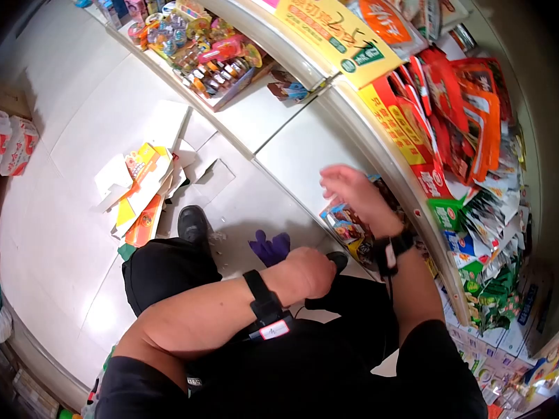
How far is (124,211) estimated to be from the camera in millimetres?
620

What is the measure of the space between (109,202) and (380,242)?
76.3 centimetres

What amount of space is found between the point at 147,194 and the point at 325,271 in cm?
62.8

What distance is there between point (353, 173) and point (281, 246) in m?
0.19

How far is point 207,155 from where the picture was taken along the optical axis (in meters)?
0.73

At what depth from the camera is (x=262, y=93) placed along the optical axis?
1.929ft

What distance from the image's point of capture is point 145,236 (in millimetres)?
640

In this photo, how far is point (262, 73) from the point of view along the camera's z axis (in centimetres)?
54.9

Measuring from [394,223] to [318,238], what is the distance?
0.54 meters

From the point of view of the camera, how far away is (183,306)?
0.701ft

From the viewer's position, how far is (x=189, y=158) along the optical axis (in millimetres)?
706

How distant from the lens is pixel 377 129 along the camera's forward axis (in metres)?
0.26

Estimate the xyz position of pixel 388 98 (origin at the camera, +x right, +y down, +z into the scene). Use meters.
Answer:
(0.127, -0.132, 0.206)

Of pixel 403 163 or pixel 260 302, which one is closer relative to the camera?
pixel 260 302

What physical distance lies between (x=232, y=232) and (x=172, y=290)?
53.0 cm

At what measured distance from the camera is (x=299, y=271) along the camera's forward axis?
28.8 centimetres

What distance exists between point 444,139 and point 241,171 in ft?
2.23

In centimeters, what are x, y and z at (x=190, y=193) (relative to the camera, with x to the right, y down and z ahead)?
(-31.7, -5.7, 72.4)

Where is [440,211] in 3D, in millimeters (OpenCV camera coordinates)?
(260, 1, 278)
